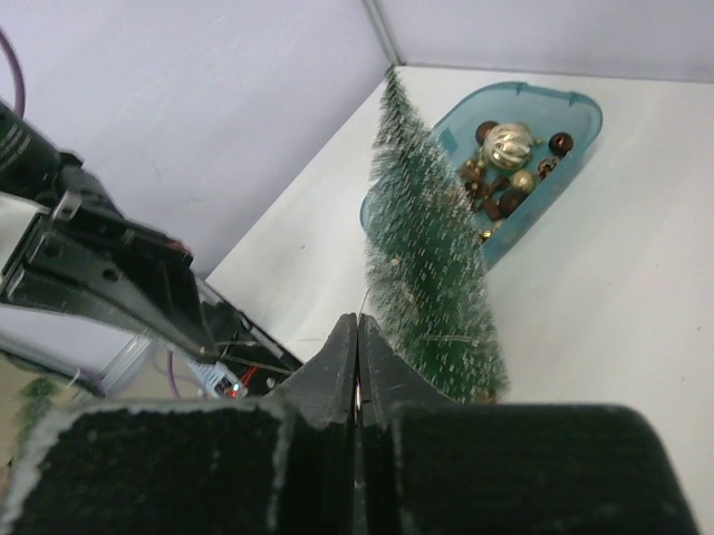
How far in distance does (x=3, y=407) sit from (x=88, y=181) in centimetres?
68.9

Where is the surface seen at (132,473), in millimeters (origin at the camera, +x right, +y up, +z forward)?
(-17, -15, 31)

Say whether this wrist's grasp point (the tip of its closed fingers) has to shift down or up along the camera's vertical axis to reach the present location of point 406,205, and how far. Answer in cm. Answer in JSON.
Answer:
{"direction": "up", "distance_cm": 6.4}

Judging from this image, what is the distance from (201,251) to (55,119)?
359mm

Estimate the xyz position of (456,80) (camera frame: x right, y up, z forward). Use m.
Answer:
(0.207, 0.413, 0.944)

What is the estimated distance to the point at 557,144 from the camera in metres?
0.684

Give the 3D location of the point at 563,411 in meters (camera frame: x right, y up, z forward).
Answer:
(0.016, -0.011, 0.034)

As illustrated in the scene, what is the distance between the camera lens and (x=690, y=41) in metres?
0.653

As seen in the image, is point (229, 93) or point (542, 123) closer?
point (542, 123)

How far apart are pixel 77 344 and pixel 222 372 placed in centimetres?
33.5

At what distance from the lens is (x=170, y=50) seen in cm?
77.9

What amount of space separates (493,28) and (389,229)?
73.0 centimetres

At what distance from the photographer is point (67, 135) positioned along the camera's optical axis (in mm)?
726

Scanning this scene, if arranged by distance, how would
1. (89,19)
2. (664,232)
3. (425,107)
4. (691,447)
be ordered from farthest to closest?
(425,107)
(89,19)
(664,232)
(691,447)

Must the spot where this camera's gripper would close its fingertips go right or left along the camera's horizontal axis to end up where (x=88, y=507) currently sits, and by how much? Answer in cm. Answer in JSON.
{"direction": "left", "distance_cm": 1.8}

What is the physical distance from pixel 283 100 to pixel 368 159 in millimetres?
237

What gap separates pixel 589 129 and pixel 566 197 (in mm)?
101

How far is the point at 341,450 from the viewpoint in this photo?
51mm

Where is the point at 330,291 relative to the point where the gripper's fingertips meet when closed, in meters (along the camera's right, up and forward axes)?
(-0.053, -0.020, 0.612)

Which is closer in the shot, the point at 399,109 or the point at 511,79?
the point at 399,109

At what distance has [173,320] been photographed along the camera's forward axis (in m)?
0.286

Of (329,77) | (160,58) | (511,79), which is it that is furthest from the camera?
(329,77)

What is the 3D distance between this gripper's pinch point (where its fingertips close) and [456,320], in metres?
0.219

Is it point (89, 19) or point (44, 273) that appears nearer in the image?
point (44, 273)

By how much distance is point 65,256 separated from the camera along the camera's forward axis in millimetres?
259

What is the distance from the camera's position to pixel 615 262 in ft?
1.863

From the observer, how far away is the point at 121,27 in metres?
0.720
